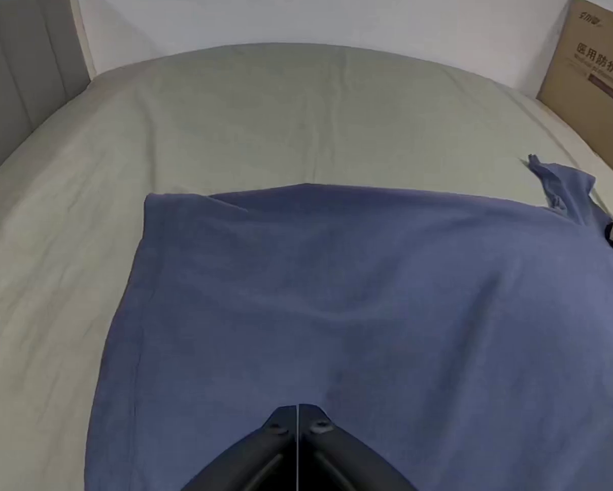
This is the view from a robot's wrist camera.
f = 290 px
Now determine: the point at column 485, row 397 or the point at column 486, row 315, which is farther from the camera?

point at column 486, row 315

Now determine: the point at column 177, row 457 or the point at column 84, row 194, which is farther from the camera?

point at column 84, row 194

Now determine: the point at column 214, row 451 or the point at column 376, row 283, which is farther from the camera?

point at column 376, row 283

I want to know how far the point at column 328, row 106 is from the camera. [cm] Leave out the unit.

36.3

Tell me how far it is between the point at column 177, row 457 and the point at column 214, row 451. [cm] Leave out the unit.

2.0

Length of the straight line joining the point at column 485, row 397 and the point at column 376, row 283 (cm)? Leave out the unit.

9.7

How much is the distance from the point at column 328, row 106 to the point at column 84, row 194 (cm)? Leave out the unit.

31.0

